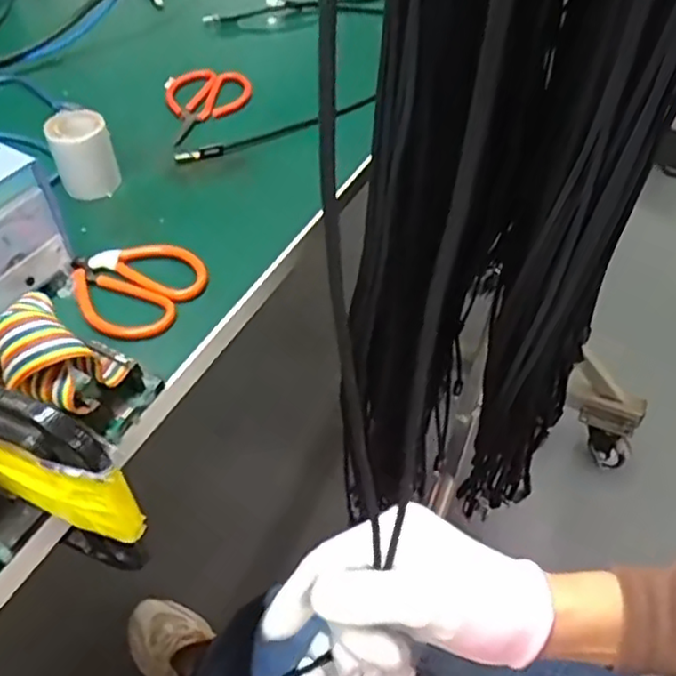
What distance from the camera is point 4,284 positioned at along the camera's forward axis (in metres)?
0.408

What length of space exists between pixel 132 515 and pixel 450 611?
158 mm

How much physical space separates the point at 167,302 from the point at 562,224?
9.49 inches

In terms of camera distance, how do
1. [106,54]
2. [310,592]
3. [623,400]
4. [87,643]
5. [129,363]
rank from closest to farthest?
[310,592], [129,363], [106,54], [87,643], [623,400]

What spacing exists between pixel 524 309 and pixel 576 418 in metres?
0.798

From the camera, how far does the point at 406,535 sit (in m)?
0.347

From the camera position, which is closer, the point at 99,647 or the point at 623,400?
the point at 99,647

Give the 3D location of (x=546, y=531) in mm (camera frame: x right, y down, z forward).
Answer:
(379, 351, 1233)

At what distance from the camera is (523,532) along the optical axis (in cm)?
124.1

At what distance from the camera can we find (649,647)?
0.344 m

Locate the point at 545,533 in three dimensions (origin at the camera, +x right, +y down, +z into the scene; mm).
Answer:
(377, 355, 1233)

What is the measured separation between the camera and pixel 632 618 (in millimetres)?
340

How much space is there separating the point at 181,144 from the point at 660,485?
1003mm

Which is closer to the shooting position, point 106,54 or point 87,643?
point 106,54

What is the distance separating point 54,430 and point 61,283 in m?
0.208

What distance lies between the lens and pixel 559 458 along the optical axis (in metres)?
1.199

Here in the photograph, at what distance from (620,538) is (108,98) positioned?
1090 millimetres

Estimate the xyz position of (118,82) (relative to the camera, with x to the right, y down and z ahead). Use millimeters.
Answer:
(-202, -235, 624)

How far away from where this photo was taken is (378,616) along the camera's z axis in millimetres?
320

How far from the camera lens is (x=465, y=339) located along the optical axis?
93.2cm

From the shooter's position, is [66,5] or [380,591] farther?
[66,5]

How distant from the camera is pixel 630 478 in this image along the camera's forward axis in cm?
117.8

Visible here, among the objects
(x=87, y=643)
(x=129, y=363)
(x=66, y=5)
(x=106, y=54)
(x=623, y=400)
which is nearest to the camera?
(x=129, y=363)
